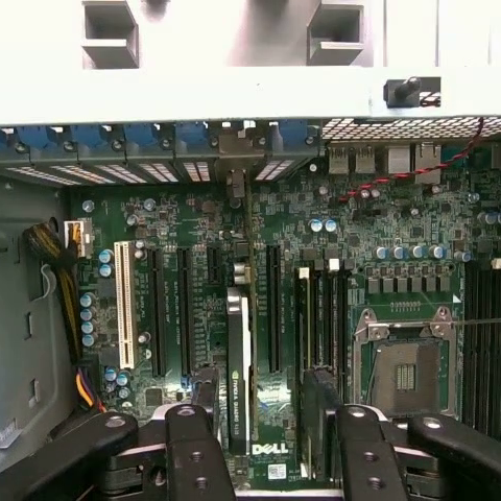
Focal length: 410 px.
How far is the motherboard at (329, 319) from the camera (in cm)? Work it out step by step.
Real size ≈ 27.8 cm
Endpoints: (82, 340), (475, 307)
Size in pixels = √((475 - 82)² + (340 - 307)²) = 394 px
Depth = focal length · real size / size in pixels = 410 · 27.8 / 394 = 28.9 cm
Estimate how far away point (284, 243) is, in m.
0.289
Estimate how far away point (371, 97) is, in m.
0.136
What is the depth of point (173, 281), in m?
0.287
